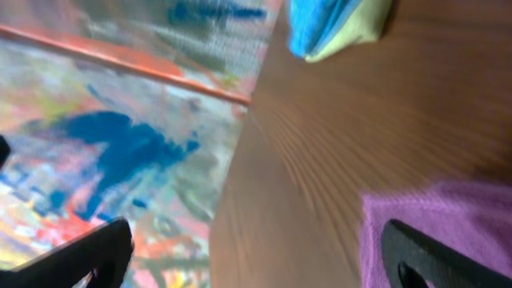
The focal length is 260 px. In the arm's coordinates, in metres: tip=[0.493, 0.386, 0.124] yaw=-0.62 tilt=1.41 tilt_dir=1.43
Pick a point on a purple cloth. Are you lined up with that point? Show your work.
Purple cloth: at (459, 212)
Going straight down, the gripper lands at: (491, 264)
Gap right in the picture ≈ -0.002 m
Gap up in the picture ≈ 0.028 m
Picture right, in the arm's axes = (cos(yaw), sin(yaw)) = (cos(-0.62), sin(-0.62)) = (0.814, -0.581)
Picture up, in the arm's axes = (-sin(yaw), cos(yaw)) = (0.581, 0.814)
Move = gap right × picture right + gap up × picture up = -0.002 × (0.814, -0.581) + 0.028 × (0.581, 0.814) = (0.015, 0.024) m
New position = tip + move = (0.493, 0.386) + (0.015, 0.024) = (0.508, 0.410) m
Length of the move = √(0.015² + 0.024²) = 0.028 m
Lined up (within 0.02 m)? 0.028 ≥ 0.02, so no
